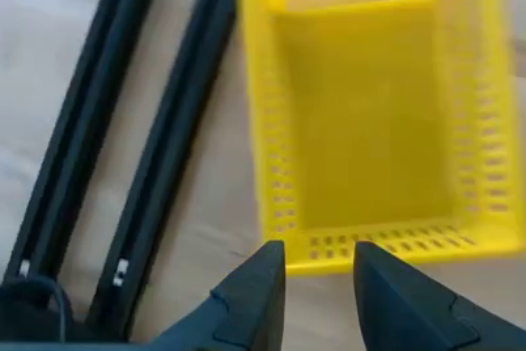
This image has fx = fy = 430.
**To reach the yellow basket seen at column 382, row 105 from the image centre, should the gripper move towards or away from the image's left edge?**
Away from

**Turning the photo 90 degrees so its left edge becomes the bottom, would the black frame rails seen at column 162, row 147 be above or below the gripper?**
Below

